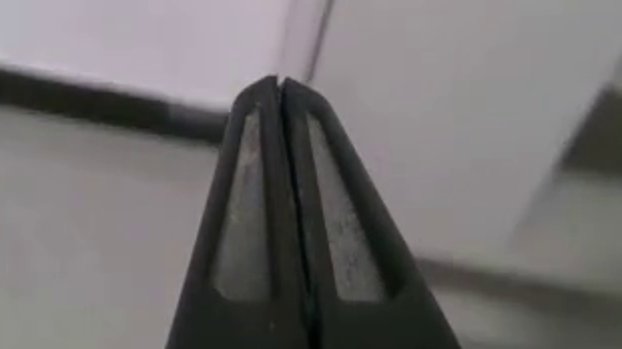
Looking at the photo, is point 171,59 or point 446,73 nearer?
point 446,73

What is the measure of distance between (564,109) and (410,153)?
116 mm

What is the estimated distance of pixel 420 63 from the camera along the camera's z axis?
18.75 inches

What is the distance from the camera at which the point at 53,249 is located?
629 millimetres

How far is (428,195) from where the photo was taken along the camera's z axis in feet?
1.872

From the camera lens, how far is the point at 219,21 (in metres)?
0.693

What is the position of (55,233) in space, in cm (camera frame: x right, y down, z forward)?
(-25.9, 5.9, 64.1)

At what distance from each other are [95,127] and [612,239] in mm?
539

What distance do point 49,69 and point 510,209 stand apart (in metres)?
0.512

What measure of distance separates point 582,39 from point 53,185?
515 millimetres

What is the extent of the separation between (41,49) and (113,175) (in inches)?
6.66

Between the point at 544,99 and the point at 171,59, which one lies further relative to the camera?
the point at 171,59

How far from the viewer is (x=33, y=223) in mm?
642

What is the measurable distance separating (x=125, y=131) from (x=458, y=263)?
38.5 centimetres

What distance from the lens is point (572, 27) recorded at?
462mm

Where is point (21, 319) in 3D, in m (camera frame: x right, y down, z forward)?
(-0.263, 0.132, 0.576)

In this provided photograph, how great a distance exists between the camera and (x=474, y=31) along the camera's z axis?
1.511 feet

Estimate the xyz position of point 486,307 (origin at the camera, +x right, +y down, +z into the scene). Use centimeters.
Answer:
(17.1, 13.1, 69.6)

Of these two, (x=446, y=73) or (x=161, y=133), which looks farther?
(x=161, y=133)

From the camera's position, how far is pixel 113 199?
2.229 feet

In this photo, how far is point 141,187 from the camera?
699 mm
